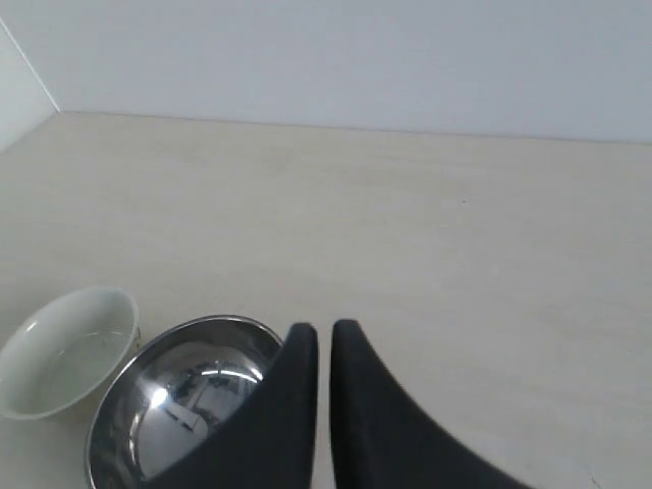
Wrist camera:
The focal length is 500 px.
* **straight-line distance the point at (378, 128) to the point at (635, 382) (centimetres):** 40.7
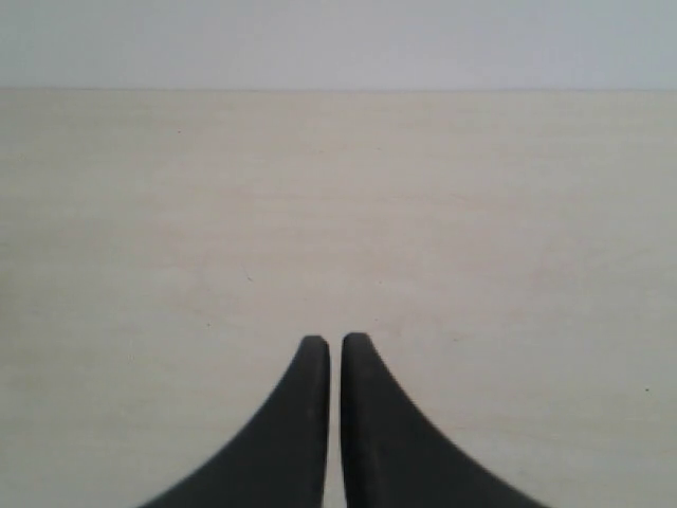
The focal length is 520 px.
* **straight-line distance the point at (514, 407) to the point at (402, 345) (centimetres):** 7.3
